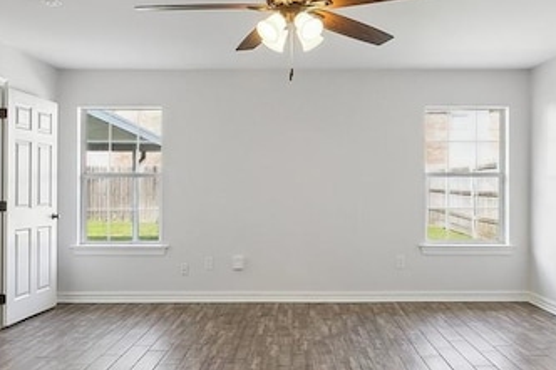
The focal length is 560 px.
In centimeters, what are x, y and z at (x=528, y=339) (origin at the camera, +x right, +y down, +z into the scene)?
(203, 125, 463)

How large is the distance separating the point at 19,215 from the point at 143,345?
5.96 feet

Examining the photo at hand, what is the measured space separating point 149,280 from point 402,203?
2892 mm

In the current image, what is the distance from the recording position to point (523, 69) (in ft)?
20.6

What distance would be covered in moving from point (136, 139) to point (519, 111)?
14.0 ft

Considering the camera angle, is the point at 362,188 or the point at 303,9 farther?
the point at 362,188

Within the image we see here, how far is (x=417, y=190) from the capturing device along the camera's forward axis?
6205 mm

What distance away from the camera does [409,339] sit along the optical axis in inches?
180

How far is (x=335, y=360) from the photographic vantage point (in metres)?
3.94

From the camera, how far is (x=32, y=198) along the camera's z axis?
5.29 meters

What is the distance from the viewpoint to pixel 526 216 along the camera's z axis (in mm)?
6245

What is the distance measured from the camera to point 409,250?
6182mm

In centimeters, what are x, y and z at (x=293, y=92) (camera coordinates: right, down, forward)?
(17, -101, 617)

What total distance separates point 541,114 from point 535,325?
7.34 feet

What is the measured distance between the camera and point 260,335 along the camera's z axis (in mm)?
4625

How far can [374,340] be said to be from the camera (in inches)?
177

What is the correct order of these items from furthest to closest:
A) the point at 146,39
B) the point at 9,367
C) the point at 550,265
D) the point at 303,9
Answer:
the point at 550,265 → the point at 146,39 → the point at 9,367 → the point at 303,9

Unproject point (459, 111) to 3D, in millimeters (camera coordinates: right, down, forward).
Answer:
(2024, -823, 6371)

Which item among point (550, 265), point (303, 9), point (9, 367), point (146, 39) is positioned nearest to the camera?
point (303, 9)

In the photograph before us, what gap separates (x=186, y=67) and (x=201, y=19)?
1783 millimetres

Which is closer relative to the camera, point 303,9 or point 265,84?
point 303,9

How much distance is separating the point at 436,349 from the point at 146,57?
3748 mm

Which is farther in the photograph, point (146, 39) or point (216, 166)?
point (216, 166)
